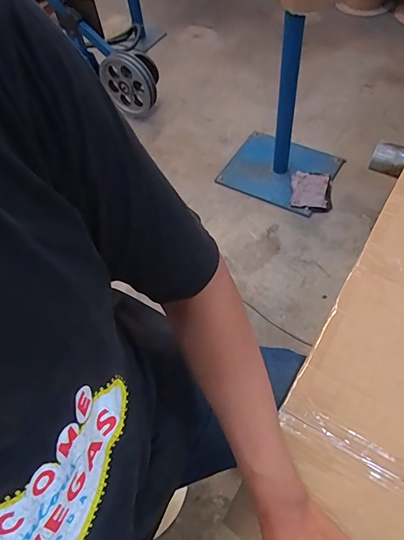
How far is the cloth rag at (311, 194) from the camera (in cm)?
170.3
